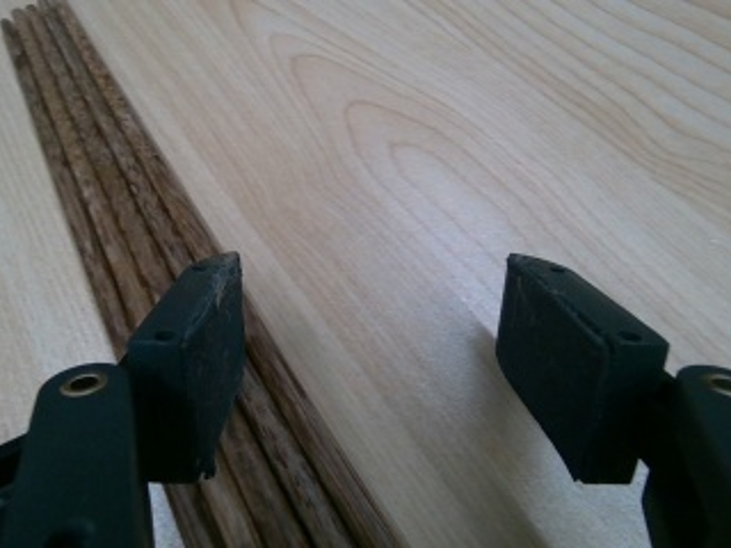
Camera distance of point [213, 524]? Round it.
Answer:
Roughly 0.09 m from the viewpoint.
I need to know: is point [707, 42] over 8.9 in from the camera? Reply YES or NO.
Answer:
NO
